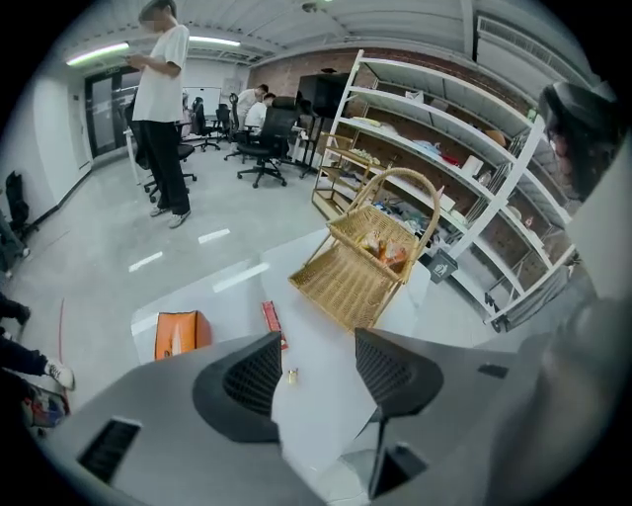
lens-to-point at x=399, y=205 distance	197 cm
viewer distance to the point at x=359, y=175	207 cm
depth at the point at x=225, y=189	148 cm
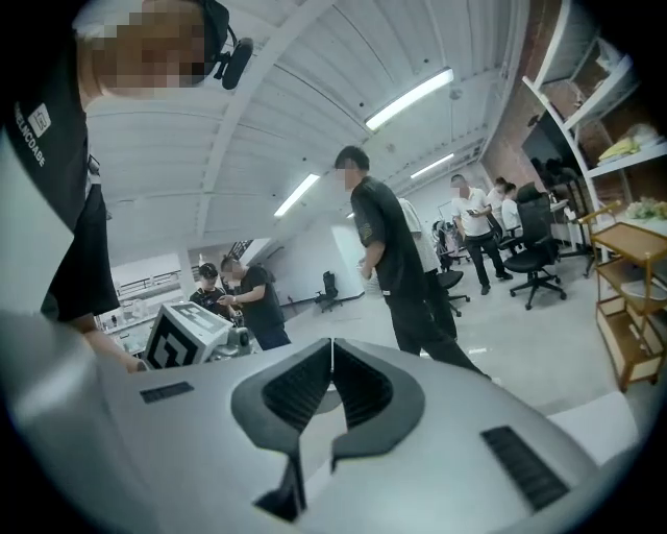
lens-to-point at x=205, y=164 distance	149 cm
viewer distance to the point at x=347, y=116	170 cm
depth at the point at x=414, y=156	321 cm
